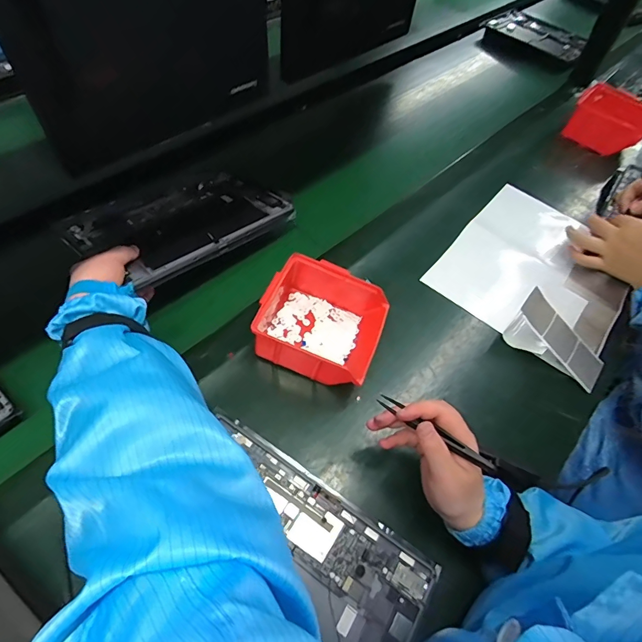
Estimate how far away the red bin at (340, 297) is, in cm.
48.5
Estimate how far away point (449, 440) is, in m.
0.35
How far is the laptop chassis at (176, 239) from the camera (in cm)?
53.5
